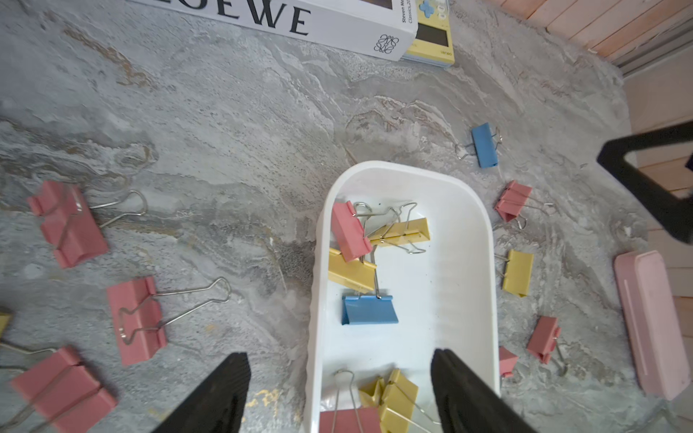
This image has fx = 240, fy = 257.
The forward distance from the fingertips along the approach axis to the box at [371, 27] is 0.236m.
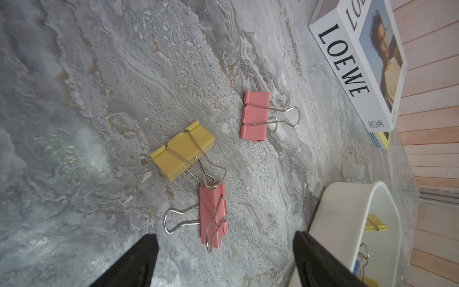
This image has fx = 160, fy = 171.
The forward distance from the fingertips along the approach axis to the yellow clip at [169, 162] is 0.045m.
